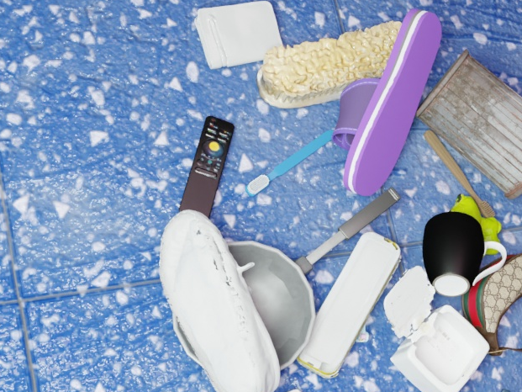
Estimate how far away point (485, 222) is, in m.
1.126
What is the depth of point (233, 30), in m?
1.068
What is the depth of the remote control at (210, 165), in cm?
102.3
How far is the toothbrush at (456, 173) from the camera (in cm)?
116.8
